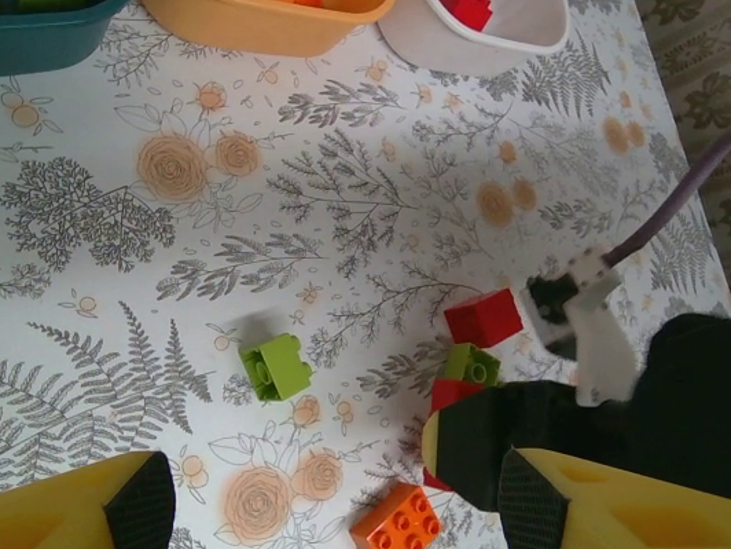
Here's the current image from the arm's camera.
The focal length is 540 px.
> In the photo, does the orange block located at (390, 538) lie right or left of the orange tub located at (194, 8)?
Right
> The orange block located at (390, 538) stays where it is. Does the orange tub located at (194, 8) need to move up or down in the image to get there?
Down
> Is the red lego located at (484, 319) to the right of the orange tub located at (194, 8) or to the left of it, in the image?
Right
